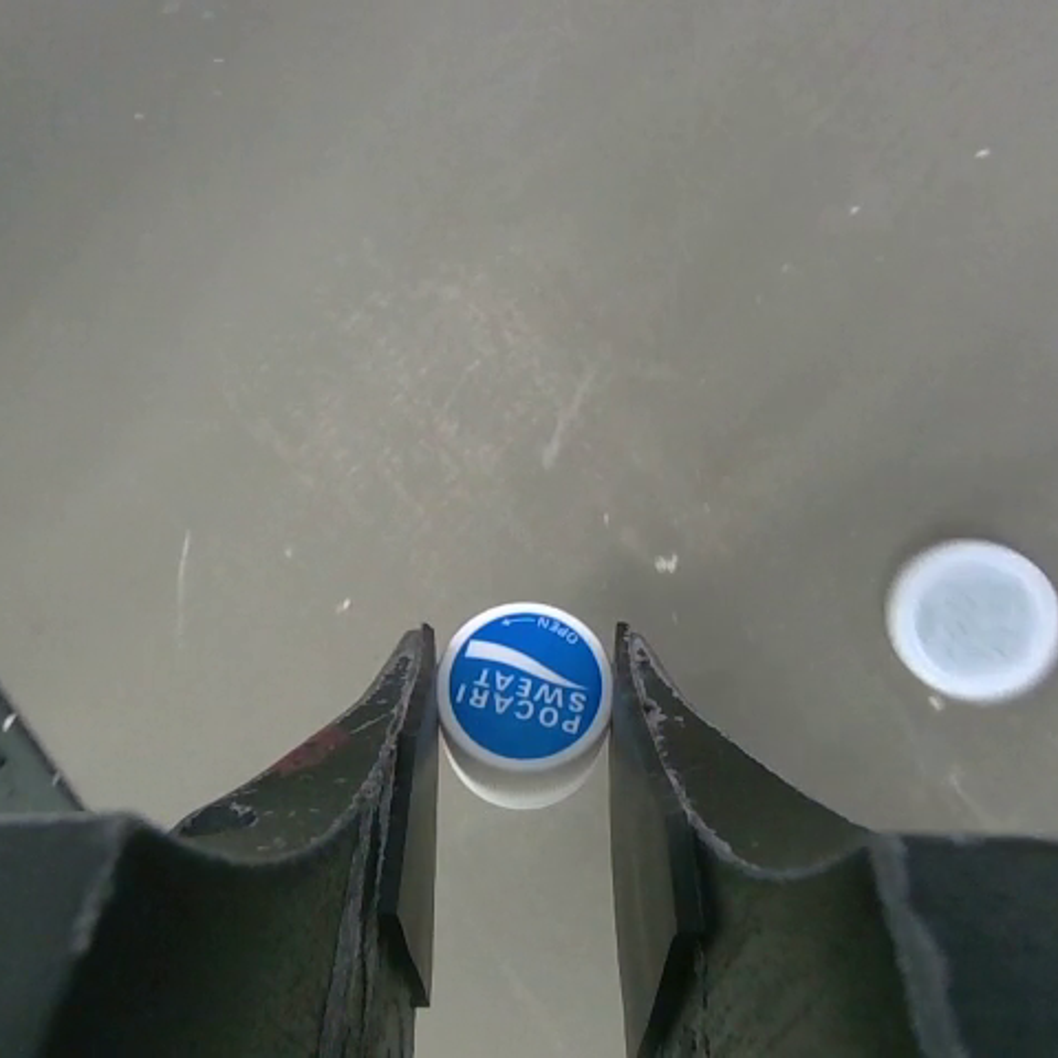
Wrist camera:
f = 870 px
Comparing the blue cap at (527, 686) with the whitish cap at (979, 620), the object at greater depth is the whitish cap.
